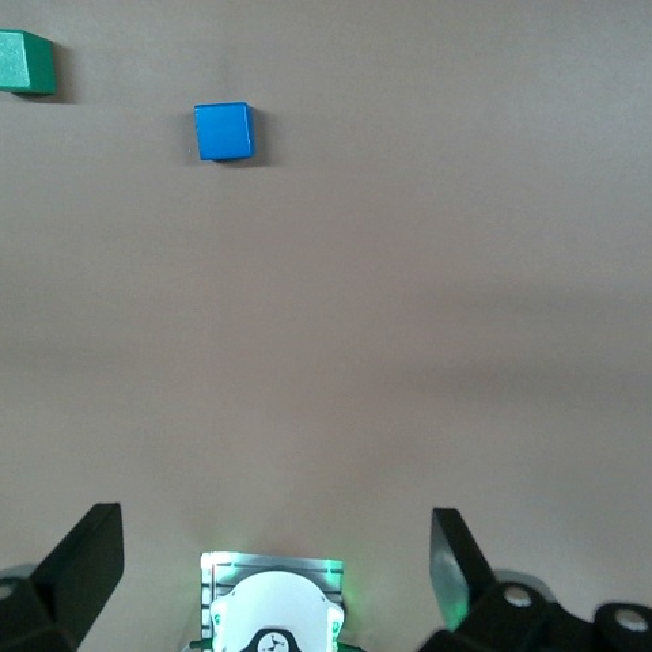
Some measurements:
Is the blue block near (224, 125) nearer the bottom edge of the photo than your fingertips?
nope
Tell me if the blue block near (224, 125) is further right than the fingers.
nope
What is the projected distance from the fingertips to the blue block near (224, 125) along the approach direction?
364 millimeters
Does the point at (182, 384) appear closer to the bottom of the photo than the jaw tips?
nope
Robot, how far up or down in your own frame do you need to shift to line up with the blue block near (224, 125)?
212 millimeters up
